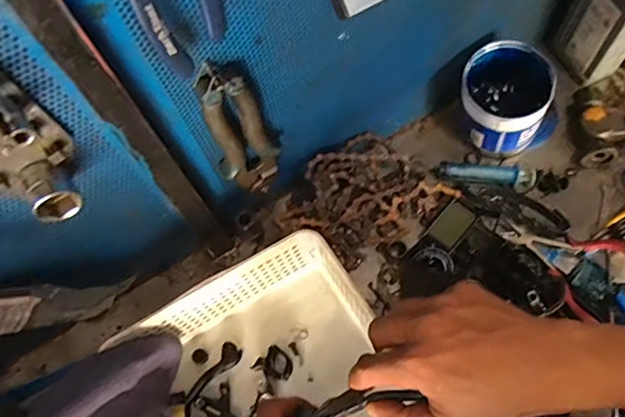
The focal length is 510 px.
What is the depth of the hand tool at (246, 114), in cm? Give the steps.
Edge pixels: (212, 62), (255, 190)
Physical size parallel to the image plane ≈ 12.5 cm
Size in the image = √((255 − 212)² + (190 − 62)²) = 135 px
Distance = focal length × physical size ÷ size in the image = 510 × 12.5 ÷ 135 = 47.2 cm
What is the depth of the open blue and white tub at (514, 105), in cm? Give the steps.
Edge pixels: (506, 39), (506, 157)
Physical size parallel to the image plane ≈ 14.2 cm
Size in the image = 157 − 39 = 118 px
Distance = focal length × physical size ÷ size in the image = 510 × 14.2 ÷ 118 = 61.4 cm
